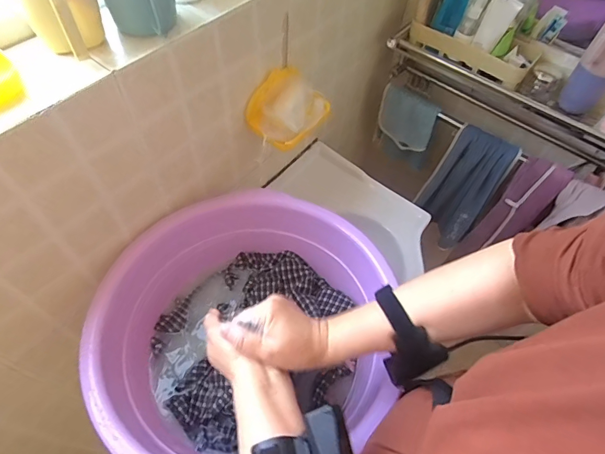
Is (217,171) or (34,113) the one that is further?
(217,171)

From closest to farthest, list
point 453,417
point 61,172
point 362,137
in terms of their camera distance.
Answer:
1. point 453,417
2. point 61,172
3. point 362,137

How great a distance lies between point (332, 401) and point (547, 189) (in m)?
0.629

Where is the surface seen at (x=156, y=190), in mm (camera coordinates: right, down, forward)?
(-217, -55, 595)

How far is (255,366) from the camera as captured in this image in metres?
0.413

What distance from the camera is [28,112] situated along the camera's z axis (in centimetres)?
39.4

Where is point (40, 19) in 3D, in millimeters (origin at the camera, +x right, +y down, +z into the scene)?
(-268, -212, 407)

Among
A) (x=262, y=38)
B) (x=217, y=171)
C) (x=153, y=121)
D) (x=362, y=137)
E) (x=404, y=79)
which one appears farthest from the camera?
(x=362, y=137)

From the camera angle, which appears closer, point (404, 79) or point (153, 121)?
point (153, 121)

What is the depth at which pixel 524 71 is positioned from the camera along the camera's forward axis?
2.452 feet

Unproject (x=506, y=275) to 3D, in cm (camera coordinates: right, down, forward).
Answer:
(20.1, 4.8, 39.4)

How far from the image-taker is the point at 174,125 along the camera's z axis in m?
0.551

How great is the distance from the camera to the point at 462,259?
434 mm

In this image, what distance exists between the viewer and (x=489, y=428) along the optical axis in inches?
11.35

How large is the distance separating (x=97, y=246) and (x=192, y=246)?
0.150 m

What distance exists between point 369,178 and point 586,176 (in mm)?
472

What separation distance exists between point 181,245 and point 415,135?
0.595m

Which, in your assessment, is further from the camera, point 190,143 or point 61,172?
point 190,143

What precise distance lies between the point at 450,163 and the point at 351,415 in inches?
25.97

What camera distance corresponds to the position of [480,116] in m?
0.908

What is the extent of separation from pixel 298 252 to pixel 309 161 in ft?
0.872

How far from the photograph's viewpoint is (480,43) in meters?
0.765

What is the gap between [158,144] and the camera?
1.798ft
